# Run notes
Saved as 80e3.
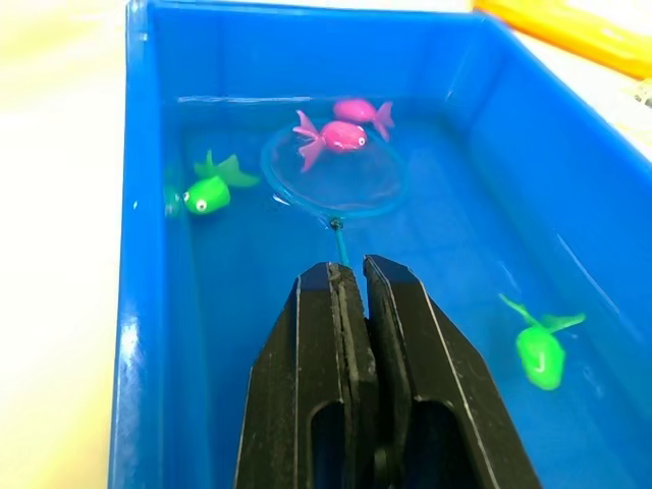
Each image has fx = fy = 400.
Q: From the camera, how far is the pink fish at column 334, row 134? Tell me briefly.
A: Close to 8.5 inches.
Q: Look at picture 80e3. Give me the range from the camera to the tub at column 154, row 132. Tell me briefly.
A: The tub at column 154, row 132 sits about 5.2 inches away.
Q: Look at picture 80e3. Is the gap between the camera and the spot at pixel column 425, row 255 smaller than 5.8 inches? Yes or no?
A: No.
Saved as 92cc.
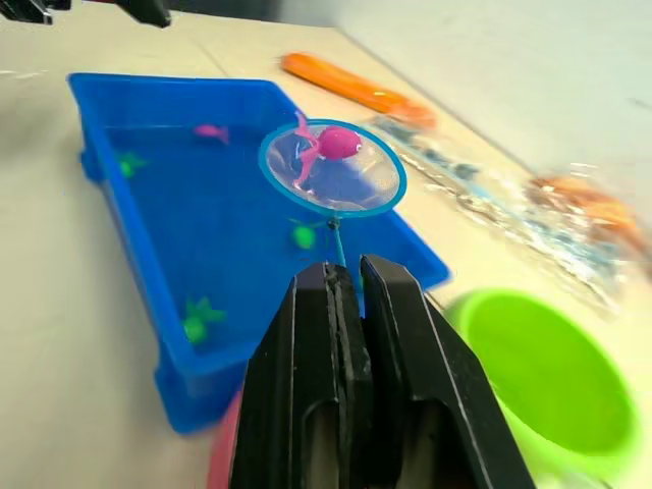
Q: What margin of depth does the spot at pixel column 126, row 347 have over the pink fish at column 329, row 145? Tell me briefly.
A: It's 1.5 inches farther away.
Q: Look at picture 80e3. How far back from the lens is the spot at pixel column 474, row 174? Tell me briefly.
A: It's roughly 9.3 inches from the lens.
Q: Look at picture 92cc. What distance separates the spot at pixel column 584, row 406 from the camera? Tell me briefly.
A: It's 8.9 inches away.
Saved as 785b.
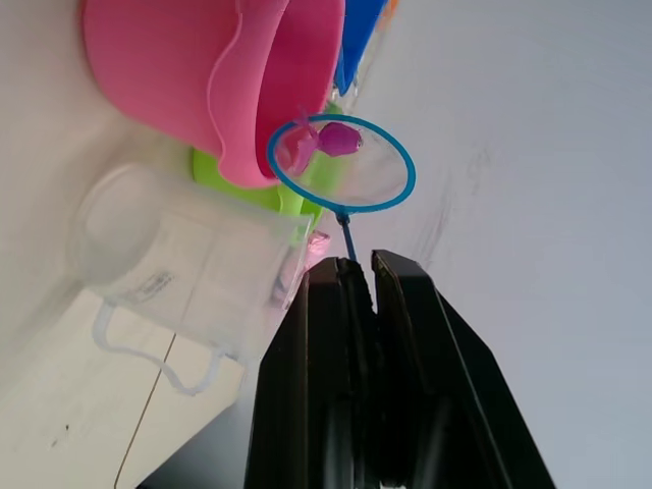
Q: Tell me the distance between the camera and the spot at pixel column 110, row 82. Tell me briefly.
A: Around 6.6 inches.
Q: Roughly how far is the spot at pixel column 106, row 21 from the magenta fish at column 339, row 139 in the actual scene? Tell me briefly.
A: Looks like 4.3 inches.
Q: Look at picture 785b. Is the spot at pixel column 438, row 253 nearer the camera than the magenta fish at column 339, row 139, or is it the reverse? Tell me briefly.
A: Going with the magenta fish at column 339, row 139.
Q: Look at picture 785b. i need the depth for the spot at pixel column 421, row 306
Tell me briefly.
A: 2.7 inches or so.
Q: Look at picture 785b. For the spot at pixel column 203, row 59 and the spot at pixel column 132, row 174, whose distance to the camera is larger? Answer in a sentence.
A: The more distant is the spot at pixel column 132, row 174.
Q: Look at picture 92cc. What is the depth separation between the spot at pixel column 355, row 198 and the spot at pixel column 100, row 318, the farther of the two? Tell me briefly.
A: About 2.5 inches further away.
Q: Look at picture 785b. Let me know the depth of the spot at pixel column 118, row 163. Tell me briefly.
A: That's 8.3 inches.
